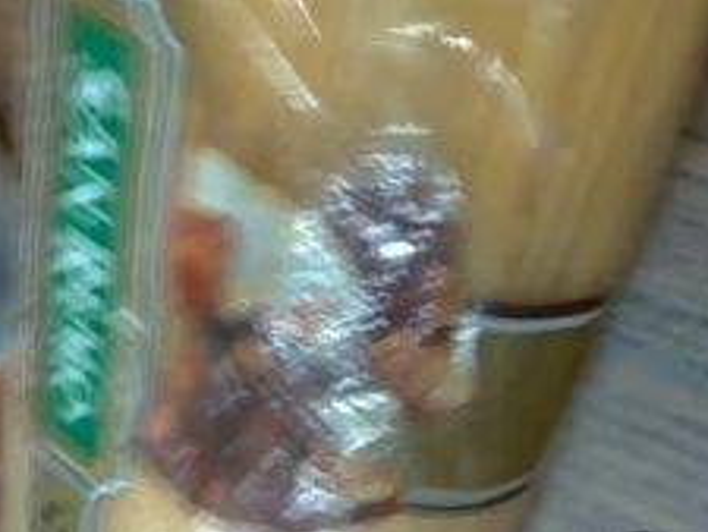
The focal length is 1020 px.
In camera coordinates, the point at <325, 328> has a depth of 11.9 cm.
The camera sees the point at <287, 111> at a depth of 10.8 cm.
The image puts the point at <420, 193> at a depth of 10.8 cm.
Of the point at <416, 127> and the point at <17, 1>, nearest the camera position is the point at <416, 127>.
